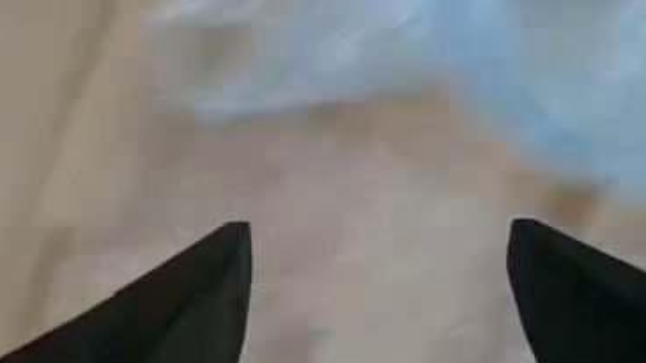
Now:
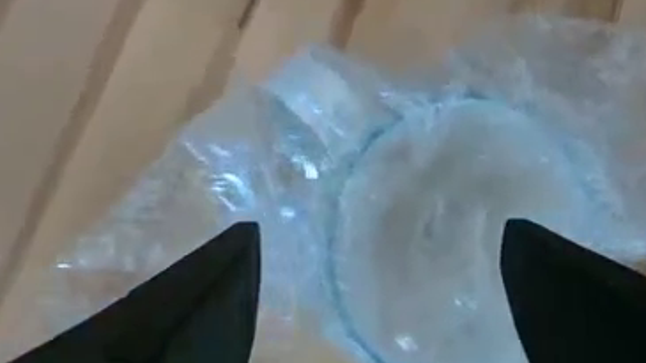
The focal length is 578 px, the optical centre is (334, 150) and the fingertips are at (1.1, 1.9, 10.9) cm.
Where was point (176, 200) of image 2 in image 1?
out of view
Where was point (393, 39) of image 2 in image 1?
out of view
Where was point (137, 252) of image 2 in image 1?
[236, 3]
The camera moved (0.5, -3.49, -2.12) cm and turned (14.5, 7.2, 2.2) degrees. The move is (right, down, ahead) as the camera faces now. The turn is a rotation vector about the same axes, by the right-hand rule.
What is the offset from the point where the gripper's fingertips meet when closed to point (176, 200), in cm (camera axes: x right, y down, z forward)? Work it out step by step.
Same point in image 1: out of view, so can't triangulate
Depth by eye: about 24.4 cm
Right of the camera = (x - centre x) * depth / focal length = (176 - 334) * 24.4 / 578 = -6.7 cm
Down from the camera = (y - centre y) * depth / focal length = (200 - 150) * 24.4 / 578 = 2.1 cm
Offset = (right, down, depth) - fingertips = (-6.7, 2.1, 24.4) - (1.1, 1.9, 10.9) = (-7.8, 0.2, 13.5) cm
If I closed now, would that point be between the fingertips? no
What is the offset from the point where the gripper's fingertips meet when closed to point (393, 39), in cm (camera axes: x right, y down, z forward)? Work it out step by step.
Same point in image 1: out of view, so can't triangulate
Depth by eye: about 27.6 cm
Right of the camera = (x - centre x) * depth / focal length = (393 - 334) * 27.6 / 578 = 2.8 cm
Down from the camera = (y - centre y) * depth / focal length = (39 - 150) * 27.6 / 578 = -5.3 cm
Offset = (right, down, depth) - fingertips = (2.8, -5.3, 27.6) - (1.1, 1.9, 10.9) = (1.7, -7.2, 16.7) cm
If I closed now, would that point be between the fingertips? no
